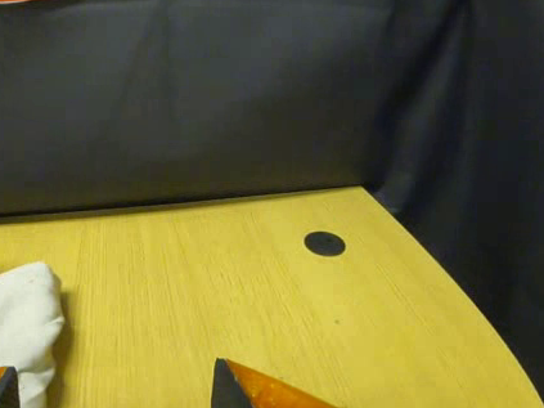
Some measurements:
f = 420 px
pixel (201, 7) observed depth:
0.450 m
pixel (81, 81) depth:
0.435 m
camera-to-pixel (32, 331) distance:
0.301 m
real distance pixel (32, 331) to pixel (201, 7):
0.449 m
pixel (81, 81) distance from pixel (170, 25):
0.135 m
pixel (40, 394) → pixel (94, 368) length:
0.072 m
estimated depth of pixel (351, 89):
0.589 m
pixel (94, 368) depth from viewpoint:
0.319 m
